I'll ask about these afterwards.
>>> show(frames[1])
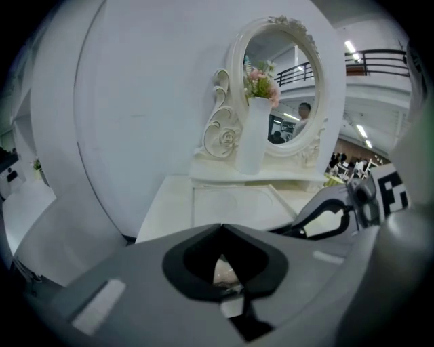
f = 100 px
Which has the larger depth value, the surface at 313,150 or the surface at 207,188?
Between the surface at 313,150 and the surface at 207,188, the more distant from the lens is the surface at 313,150.
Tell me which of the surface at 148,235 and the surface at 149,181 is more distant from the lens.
Comparing how far the surface at 148,235 and the surface at 149,181 are from the camera, the farther is the surface at 149,181.
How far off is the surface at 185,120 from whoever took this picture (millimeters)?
The distance between the lens and the surface at 185,120 is 340 millimeters.
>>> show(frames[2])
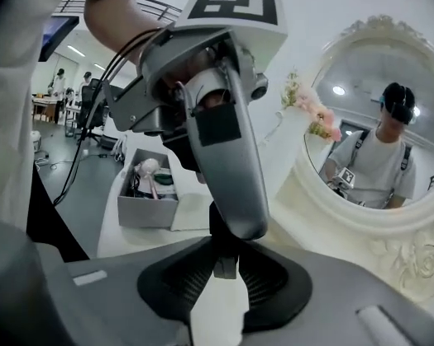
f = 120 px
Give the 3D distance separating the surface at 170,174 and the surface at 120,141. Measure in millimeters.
As the crow flies, the surface at 170,174 to the surface at 120,141 is 2670 millimeters.
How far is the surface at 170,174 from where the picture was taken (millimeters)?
Relative to the camera, the surface at 170,174 sits at a depth of 361 millimeters.
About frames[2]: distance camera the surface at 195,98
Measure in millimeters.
The surface at 195,98 has a depth from the camera of 79 millimeters.
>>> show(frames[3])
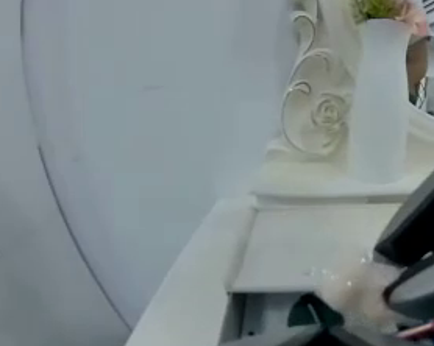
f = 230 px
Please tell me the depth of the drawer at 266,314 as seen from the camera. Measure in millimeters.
The range from the camera to the drawer at 266,314 is 217 millimeters.
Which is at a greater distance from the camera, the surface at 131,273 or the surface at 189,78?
From the camera's viewpoint, the farther of the surface at 131,273 and the surface at 189,78 is the surface at 131,273.
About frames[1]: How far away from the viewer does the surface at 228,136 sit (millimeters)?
The camera is separated from the surface at 228,136 by 344 millimeters.
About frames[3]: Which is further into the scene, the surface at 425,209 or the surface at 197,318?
Between the surface at 425,209 and the surface at 197,318, the more distant from the lens is the surface at 197,318.
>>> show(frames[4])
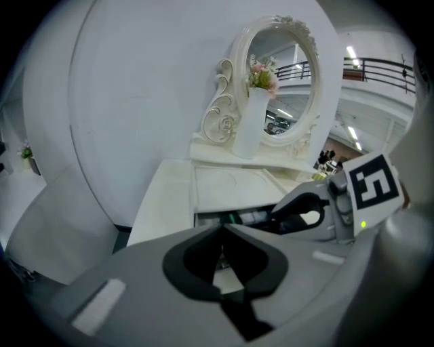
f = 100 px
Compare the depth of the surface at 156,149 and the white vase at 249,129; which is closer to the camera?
Measured from the camera, the closer of the surface at 156,149 and the white vase at 249,129 is the white vase at 249,129.
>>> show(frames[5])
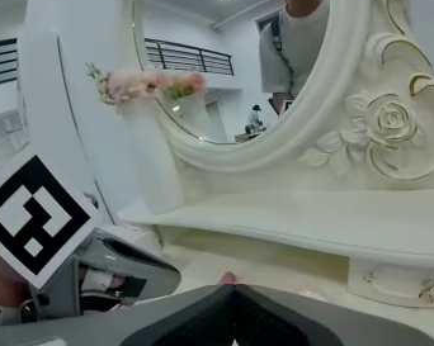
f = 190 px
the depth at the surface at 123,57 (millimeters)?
The range from the camera to the surface at 123,57 is 450 millimeters.
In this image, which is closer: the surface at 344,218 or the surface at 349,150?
Looking at the surface at 344,218 and the surface at 349,150, what sits nearer the lens is the surface at 344,218.
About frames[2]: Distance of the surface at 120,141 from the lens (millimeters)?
The distance from the camera to the surface at 120,141 comes out to 2186 millimeters.
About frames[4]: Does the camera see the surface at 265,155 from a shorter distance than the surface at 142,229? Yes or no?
No
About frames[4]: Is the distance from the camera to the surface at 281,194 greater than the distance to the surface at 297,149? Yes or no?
No
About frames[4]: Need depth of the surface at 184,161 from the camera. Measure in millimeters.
The surface at 184,161 lies at roughly 421 millimeters from the camera.
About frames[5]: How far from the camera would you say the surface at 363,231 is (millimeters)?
Along the camera's viewing axis, the surface at 363,231 is 158 millimeters out.
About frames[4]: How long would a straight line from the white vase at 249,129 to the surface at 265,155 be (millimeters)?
From the white vase at 249,129 to the surface at 265,155 it is 215 millimeters.
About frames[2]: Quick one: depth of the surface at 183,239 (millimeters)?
Along the camera's viewing axis, the surface at 183,239 is 201 millimeters out.
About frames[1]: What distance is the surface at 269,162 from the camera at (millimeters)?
The estimated depth of the surface at 269,162 from the camera is 446 millimeters.
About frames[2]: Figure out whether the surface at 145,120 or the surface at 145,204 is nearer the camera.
Comparing the surface at 145,204 with the surface at 145,120, the nearer to the camera is the surface at 145,120.
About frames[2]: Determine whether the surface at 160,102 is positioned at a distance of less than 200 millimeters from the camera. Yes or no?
Yes
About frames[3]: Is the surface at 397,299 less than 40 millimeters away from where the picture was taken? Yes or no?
No
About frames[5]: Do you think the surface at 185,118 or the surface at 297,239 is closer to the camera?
Weighing the surface at 185,118 against the surface at 297,239 for camera distance, the nearer is the surface at 297,239.
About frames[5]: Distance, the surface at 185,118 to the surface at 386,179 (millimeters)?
The distance separating the surface at 185,118 and the surface at 386,179 is roughly 440 millimeters.
